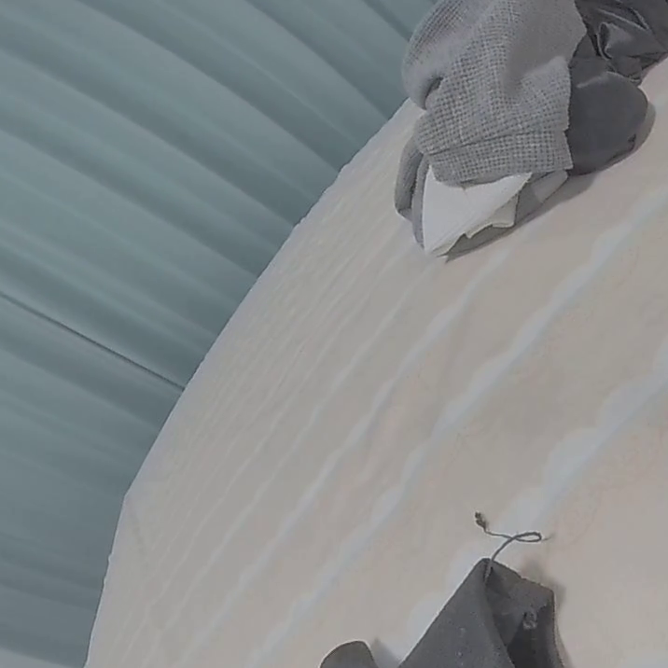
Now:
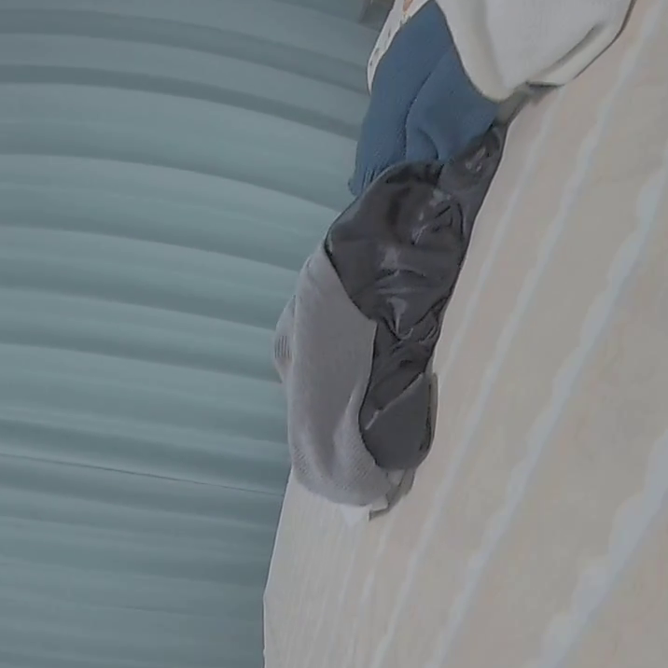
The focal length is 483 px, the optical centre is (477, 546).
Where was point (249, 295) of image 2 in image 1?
[237, 149]
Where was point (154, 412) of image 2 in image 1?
[77, 243]
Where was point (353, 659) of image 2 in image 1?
[366, 438]
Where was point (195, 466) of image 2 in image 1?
[97, 321]
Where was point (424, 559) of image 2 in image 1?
[651, 223]
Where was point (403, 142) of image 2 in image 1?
out of view
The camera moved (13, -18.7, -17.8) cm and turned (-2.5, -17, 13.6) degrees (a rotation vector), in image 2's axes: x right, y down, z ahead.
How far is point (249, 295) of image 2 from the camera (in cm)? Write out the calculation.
Same point in image 1: (237, 149)
Lens distortion: too large to triangulate
Estimated depth ~ 127.2 cm
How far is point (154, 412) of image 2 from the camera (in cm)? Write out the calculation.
Same point in image 1: (77, 243)
Lens distortion: too large to triangulate
Estimated depth ~ 138.8 cm
